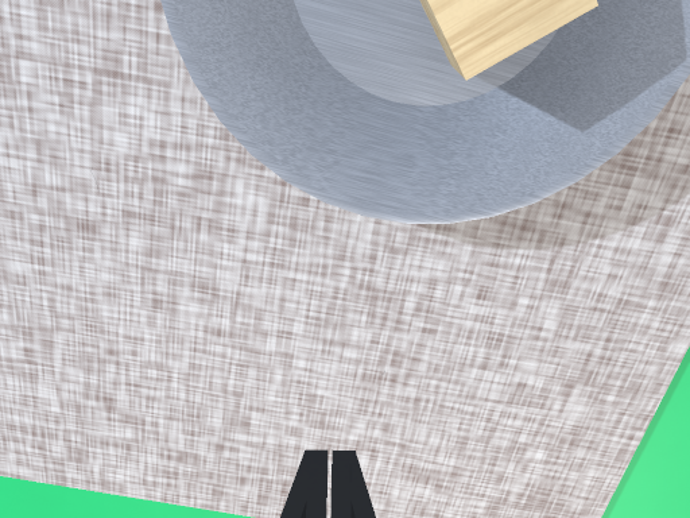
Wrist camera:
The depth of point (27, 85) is 18.7cm.
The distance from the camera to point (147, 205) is 20.3cm.
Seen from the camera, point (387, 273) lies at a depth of 20.9cm.
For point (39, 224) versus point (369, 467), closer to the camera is point (39, 224).
